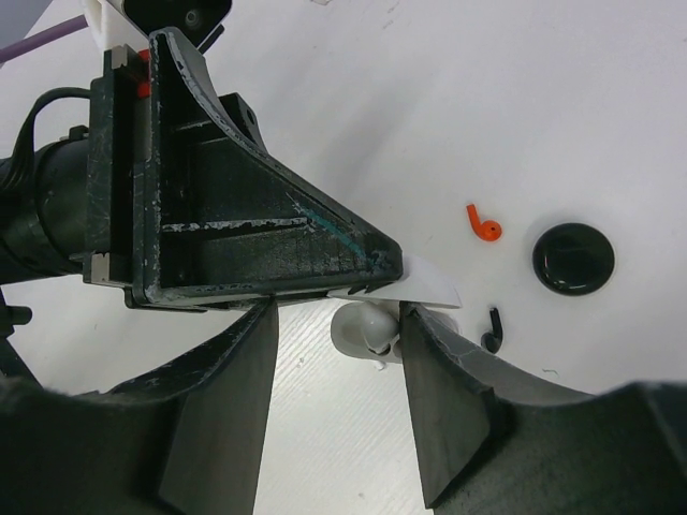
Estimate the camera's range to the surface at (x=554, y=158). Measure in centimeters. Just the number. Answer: 29.8
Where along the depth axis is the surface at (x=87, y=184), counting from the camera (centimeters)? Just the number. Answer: 14.1
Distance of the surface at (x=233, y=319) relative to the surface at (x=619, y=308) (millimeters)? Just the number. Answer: 283
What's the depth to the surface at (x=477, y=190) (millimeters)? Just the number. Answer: 309
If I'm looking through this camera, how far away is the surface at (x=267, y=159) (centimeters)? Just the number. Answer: 14.3
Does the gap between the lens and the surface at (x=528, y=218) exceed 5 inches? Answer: Yes
